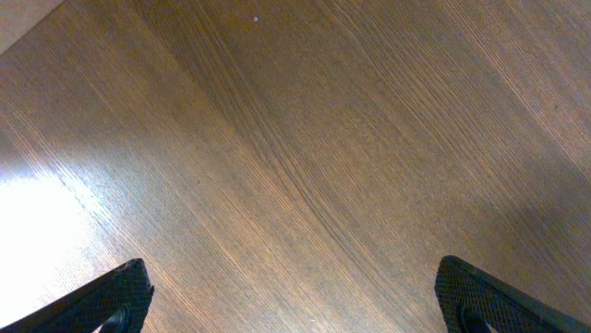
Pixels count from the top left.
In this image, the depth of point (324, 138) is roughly 346 millimetres.
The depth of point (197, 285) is 350 millimetres.
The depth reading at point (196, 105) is 350 millimetres.
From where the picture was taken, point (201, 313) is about 350 millimetres away.
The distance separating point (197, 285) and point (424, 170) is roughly 296 millimetres.
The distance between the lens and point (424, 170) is 344 millimetres.
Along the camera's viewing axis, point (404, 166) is 344 millimetres out.
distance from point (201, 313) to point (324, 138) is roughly 250 millimetres
